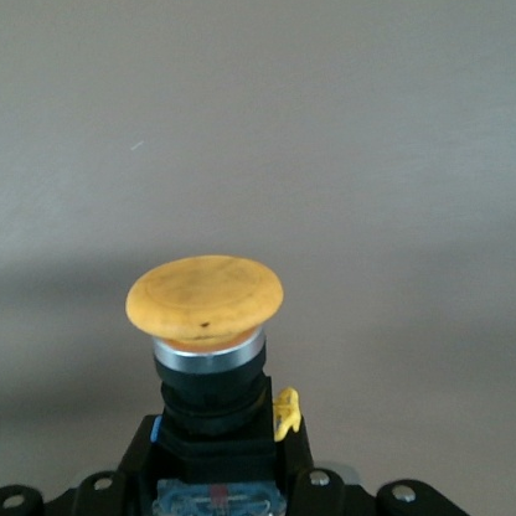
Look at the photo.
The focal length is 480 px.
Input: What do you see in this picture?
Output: A yellow mushroom-shaped push button on a black mount stands in front of a plain grey surface.
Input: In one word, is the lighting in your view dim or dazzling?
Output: Dim
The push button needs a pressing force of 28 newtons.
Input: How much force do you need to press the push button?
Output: 28 newtons
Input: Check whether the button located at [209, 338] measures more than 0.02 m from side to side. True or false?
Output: true
